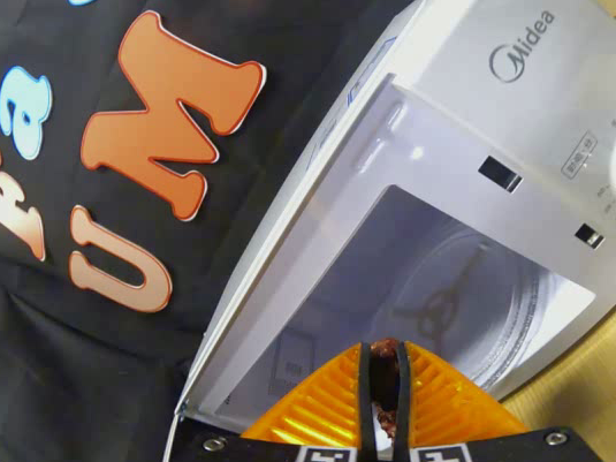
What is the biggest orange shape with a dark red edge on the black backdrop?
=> It is a cut-out letter M.
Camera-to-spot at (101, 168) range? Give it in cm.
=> 68.9
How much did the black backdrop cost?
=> Can't tell from the photo
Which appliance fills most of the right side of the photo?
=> An open microwave
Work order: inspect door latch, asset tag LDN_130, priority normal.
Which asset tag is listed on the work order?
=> The asset tag listed is LDN_130.
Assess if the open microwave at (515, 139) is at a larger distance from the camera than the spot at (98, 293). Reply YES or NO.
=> NO.
